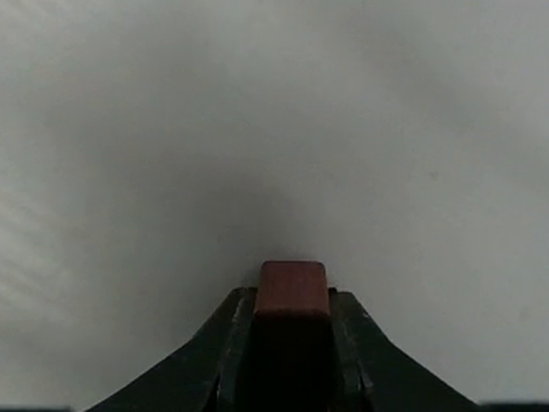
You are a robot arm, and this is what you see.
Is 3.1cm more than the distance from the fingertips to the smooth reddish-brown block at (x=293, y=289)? Yes
